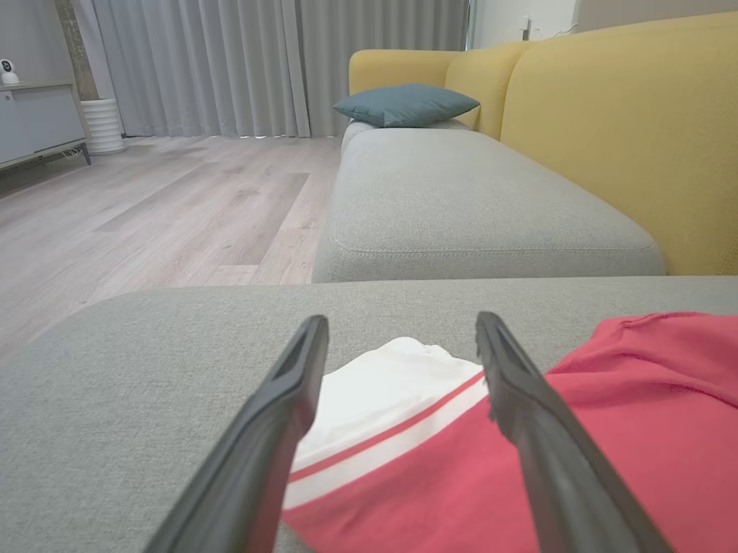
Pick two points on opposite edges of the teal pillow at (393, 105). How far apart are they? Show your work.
Real size ≈ 64.3 cm
Endpoints: (334, 105), (477, 105)
Size in pixels = 477 - 334 = 143 px
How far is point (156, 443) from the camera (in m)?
0.210
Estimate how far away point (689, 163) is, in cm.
58.8
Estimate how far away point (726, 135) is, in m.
0.523
